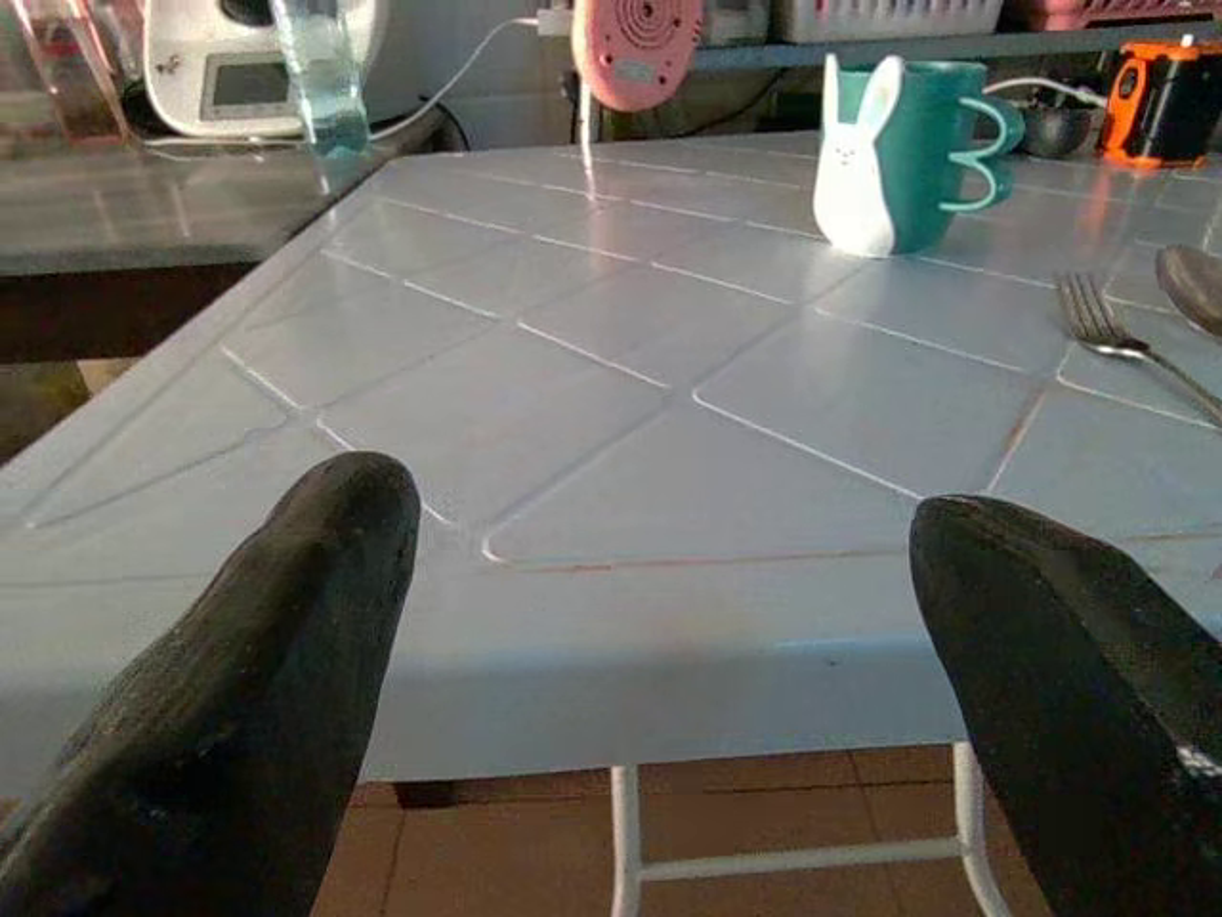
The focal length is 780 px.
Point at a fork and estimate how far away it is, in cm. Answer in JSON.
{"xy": [1096, 325], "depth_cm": 33.5}
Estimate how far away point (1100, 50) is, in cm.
81.7
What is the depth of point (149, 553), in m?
0.222
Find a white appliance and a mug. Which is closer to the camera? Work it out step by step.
White appliance: pixel (214, 62), depth ≈ 89.0 cm
Mug: pixel (898, 151), depth ≈ 39.4 cm
Depths: 39.4 < 89.0
Answer: mug
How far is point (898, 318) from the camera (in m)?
0.356
